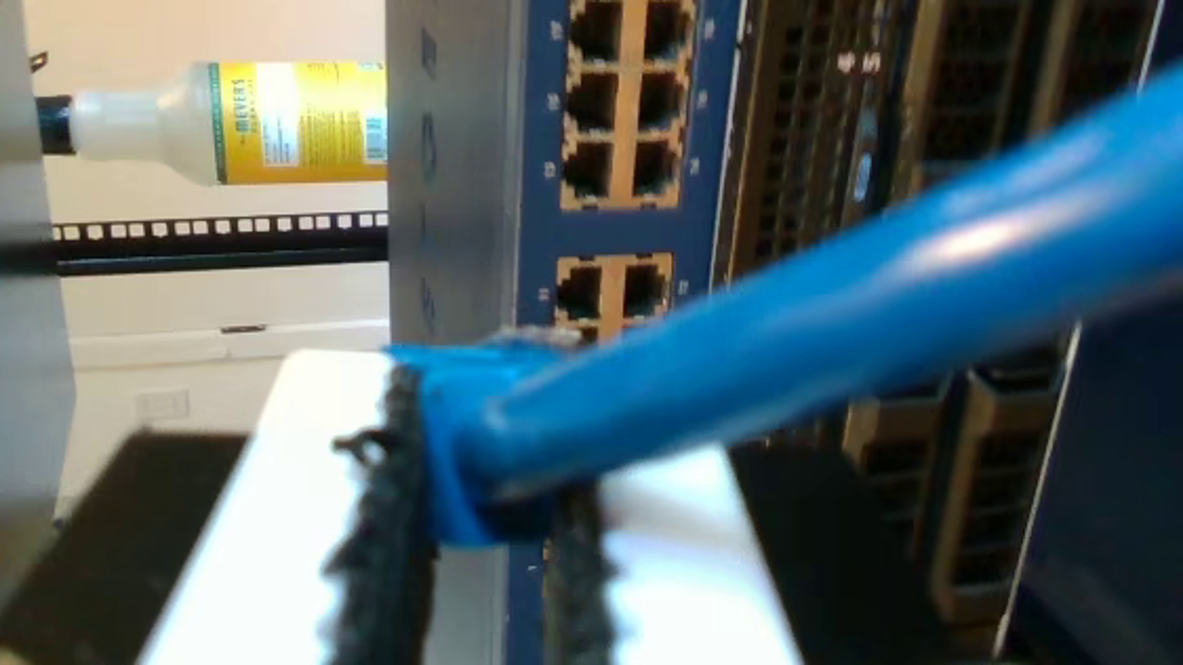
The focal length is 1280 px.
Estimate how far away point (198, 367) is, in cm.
385.4
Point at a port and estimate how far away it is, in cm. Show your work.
Location: (590, 102)
Opposite edges: (592, 72), (592, 129)
Span in the image = 129 − 72 = 57 px
Physical span ≈ 1.2 cm
Distance from the camera = focal length × physical span ÷ span in the image = 1280 × 1.2 ÷ 57 = 26.9 cm
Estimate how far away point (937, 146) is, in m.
0.275
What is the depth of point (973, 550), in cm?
33.2
